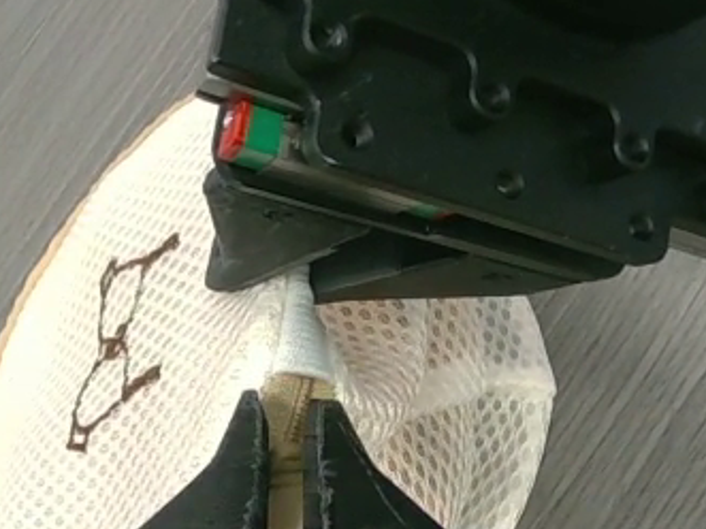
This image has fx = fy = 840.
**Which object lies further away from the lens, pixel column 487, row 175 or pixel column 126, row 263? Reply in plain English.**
Seen from the camera, of pixel column 487, row 175 and pixel column 126, row 263 the further one is pixel column 126, row 263.

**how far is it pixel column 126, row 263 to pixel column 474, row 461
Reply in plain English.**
From pixel column 126, row 263 to pixel column 474, row 461 it is 11 cm.

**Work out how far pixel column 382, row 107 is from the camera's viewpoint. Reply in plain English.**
The photo places pixel column 382, row 107 at a depth of 9 cm.

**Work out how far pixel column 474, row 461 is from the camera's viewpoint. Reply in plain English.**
The estimated depth of pixel column 474, row 461 from the camera is 24 cm.

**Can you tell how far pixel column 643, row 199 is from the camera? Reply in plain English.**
The camera is separated from pixel column 643, row 199 by 11 cm.

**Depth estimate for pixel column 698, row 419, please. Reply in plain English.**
Relative to the camera, pixel column 698, row 419 sits at a depth of 25 cm.

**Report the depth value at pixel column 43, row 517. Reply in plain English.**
The photo places pixel column 43, row 517 at a depth of 20 cm.

